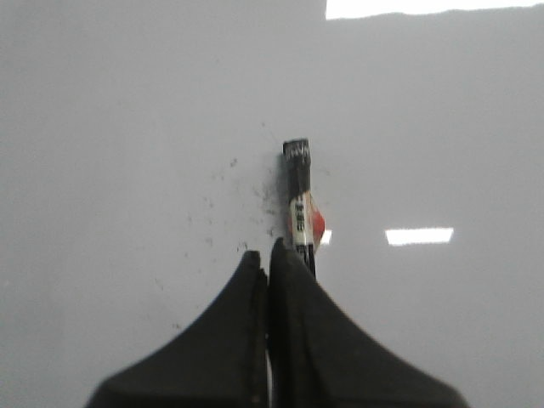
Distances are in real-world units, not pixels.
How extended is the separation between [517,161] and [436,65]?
0.10 meters

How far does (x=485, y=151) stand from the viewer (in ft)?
1.14

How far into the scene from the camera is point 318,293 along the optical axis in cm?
9.6

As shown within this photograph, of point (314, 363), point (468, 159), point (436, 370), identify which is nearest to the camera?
point (314, 363)

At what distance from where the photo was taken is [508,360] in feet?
1.04

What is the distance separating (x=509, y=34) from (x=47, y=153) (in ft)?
1.35

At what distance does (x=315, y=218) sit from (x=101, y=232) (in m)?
0.17

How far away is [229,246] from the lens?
337 mm

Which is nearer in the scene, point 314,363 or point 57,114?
point 314,363

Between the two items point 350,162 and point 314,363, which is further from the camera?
point 350,162

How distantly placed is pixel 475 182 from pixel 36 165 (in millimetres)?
367

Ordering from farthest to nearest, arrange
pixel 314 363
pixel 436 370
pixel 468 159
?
1. pixel 468 159
2. pixel 436 370
3. pixel 314 363

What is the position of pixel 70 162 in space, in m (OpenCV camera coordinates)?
(-0.171, -0.019, 0.355)

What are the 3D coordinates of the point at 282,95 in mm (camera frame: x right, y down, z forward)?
(9, -78, 361)

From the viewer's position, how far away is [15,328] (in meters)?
0.33

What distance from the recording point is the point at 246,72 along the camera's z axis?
365 mm

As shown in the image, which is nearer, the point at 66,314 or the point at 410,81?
the point at 66,314

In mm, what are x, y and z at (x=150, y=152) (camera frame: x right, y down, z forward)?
(-104, -28, 354)

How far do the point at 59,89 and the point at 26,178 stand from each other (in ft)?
0.27

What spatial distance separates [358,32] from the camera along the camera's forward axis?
1.211ft

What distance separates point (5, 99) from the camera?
368mm

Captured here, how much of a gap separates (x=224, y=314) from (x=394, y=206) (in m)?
0.28

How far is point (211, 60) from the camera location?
36.8 cm
